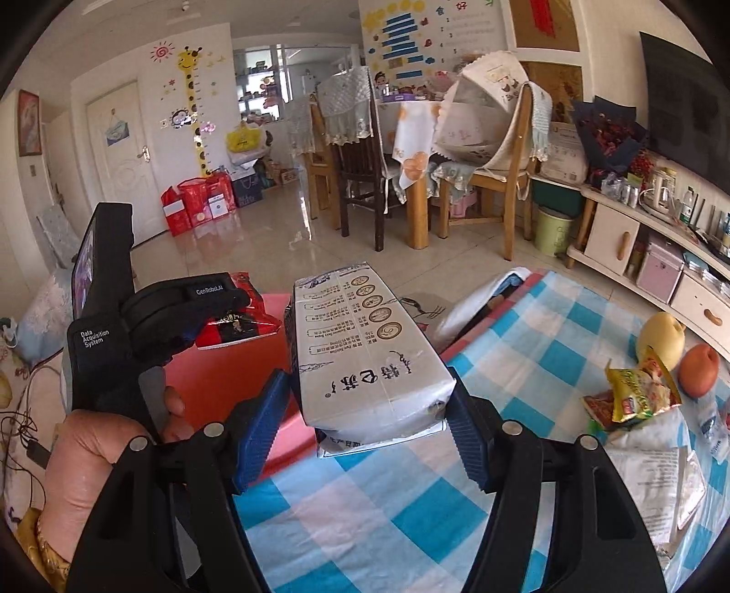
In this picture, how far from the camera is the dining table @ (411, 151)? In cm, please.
113.0 centimeters
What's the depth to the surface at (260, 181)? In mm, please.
2768 millimeters
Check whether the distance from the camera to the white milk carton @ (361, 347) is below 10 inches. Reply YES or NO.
YES
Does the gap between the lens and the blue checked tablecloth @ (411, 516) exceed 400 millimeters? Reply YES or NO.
NO
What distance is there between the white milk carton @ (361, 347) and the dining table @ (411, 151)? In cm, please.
125.5 centimeters
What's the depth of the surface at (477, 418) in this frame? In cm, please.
8.1 centimeters
